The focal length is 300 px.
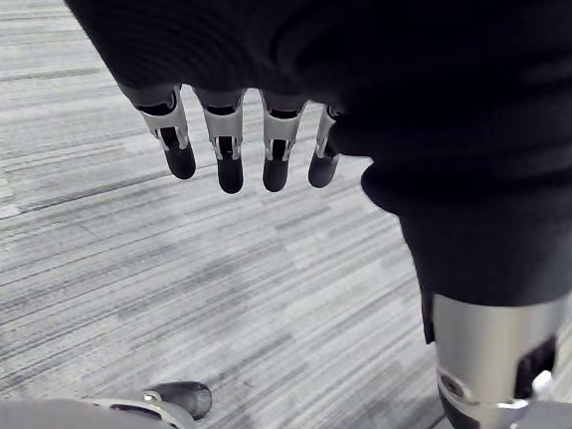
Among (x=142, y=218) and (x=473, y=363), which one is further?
(x=142, y=218)

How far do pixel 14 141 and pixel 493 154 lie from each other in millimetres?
717

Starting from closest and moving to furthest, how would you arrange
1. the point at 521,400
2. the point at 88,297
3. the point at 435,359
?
the point at 521,400, the point at 88,297, the point at 435,359

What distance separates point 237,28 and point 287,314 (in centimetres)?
60.2

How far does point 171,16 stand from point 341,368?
2.199 ft

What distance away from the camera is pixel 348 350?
63.0 centimetres

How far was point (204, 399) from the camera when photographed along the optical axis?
1.643ft

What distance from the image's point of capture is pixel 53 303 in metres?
0.479

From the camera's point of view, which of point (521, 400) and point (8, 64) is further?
point (8, 64)

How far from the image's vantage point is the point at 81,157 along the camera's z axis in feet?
1.870

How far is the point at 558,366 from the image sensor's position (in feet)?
2.673

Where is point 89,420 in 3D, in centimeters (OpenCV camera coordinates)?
(-14.4, 15.0, 21.4)

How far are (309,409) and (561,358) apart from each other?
790 mm

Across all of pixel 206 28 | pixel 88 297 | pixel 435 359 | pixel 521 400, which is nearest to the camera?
pixel 206 28

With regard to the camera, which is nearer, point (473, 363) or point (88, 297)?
point (473, 363)

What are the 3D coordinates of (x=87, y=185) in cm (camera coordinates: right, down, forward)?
(-36.2, -5.2, 55.8)

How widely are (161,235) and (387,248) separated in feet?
1.751

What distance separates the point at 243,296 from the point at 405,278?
1.367 ft

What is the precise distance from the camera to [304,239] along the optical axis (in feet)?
2.265

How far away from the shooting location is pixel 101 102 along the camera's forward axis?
622 mm

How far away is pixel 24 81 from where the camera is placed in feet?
1.896

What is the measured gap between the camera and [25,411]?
19.7 centimetres

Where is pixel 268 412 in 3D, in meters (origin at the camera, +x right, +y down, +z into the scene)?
(-0.033, 0.362, 0.535)
